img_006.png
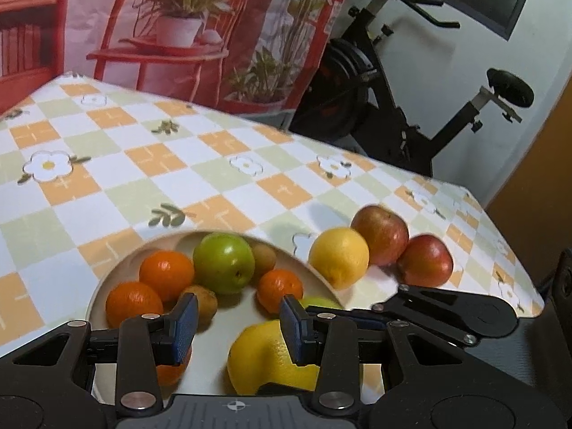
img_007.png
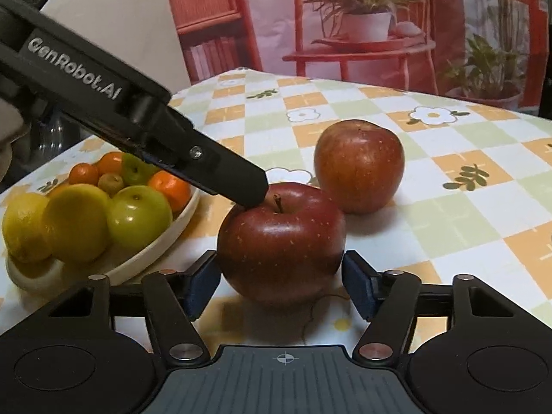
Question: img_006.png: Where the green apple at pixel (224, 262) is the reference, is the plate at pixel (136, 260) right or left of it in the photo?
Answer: left

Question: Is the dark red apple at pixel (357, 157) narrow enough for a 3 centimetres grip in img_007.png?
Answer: No

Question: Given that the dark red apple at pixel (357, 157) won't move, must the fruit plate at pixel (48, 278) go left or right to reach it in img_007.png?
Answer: right

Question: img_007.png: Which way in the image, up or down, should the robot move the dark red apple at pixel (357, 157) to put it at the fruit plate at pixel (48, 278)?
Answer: down

